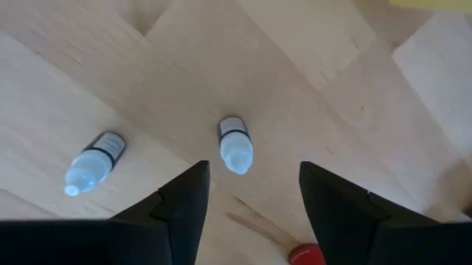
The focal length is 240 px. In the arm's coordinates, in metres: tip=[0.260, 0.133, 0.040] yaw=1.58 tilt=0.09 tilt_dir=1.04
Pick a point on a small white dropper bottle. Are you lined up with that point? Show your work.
Small white dropper bottle: pixel (235, 144)
Where the gripper would land: (254, 158)
Error right in the image ≈ -0.009 m
Error up in the image ≈ 0.005 m
Image right, in the arm's axes = (cos(yaw), sin(yaw)) = (cos(1.58), sin(1.58)) = (-0.009, 1.000)
Image up, in the arm's axes = (-sin(yaw), cos(yaw)) = (-1.000, -0.009)
Move = error right × image right + error up × image up = -0.009 × (-0.009, 1.000) + 0.005 × (-1.000, -0.009) = (-0.005, -0.009) m
Target = tip + move = (0.260, 0.133) + (-0.005, -0.009) = (0.255, 0.124) m
Distance to move = √((-0.005)² + (-0.009)²) = 0.010 m
Lined up (within 0.02 m)? 0.010 < 0.02, so yes
